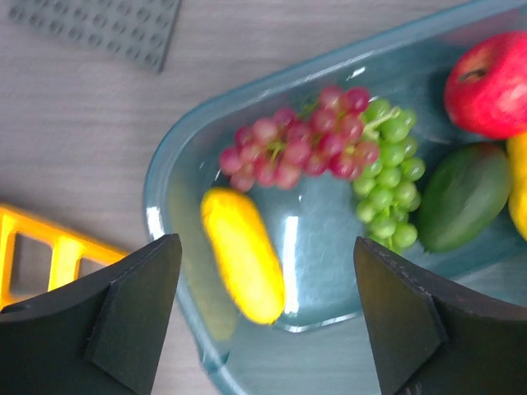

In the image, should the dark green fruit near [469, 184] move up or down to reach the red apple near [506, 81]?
Up.

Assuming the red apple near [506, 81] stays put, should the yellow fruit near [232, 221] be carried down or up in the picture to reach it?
Up.

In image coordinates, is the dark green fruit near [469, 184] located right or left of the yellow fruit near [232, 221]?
Right.

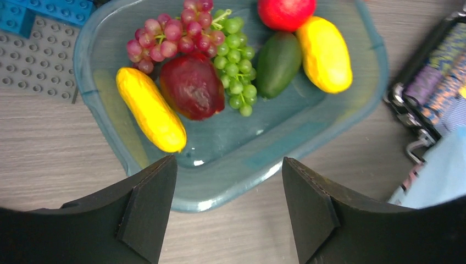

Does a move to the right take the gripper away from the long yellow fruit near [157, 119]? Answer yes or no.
Yes.

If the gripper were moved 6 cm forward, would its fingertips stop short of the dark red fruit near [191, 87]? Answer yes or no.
Yes.

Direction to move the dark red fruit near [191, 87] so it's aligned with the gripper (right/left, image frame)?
Right.

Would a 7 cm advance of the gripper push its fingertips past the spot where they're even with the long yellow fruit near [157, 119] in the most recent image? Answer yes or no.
No.

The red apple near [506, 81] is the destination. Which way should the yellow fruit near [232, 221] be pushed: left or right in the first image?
Right.

